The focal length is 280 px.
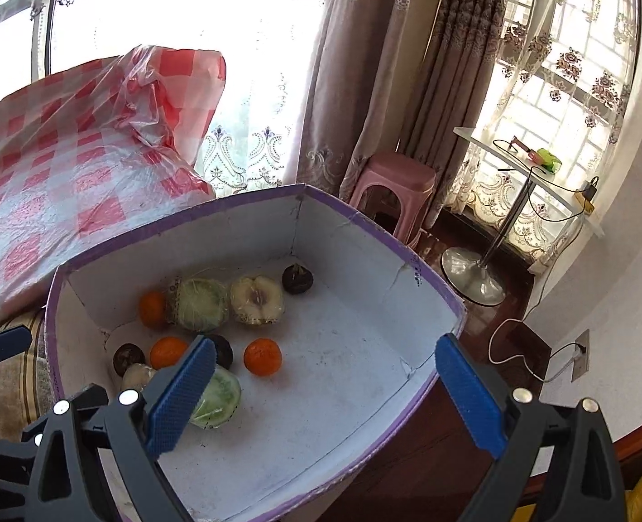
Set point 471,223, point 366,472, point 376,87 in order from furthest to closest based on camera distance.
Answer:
point 471,223, point 376,87, point 366,472

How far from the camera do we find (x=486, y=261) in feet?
4.24

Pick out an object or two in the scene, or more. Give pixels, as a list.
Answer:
- windows (184, 20)

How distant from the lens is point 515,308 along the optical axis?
1248mm

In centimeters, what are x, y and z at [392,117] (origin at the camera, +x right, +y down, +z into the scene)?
(33.6, -68.0, 116.7)

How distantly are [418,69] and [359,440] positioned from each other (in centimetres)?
145.6

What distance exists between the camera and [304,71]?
90.7cm

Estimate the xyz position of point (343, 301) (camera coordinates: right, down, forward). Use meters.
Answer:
(0.028, 0.051, 0.351)

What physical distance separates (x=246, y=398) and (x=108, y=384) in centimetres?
15.0

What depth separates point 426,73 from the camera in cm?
108.7

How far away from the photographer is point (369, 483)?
2.053 ft

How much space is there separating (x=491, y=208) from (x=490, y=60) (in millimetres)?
889

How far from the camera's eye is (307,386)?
0.864 feet

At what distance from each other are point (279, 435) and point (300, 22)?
1150 millimetres

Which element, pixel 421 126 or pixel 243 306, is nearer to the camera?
pixel 243 306

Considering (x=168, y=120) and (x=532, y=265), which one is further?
(x=532, y=265)

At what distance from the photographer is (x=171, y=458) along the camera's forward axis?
0.18 m

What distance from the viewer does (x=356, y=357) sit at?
29.7cm
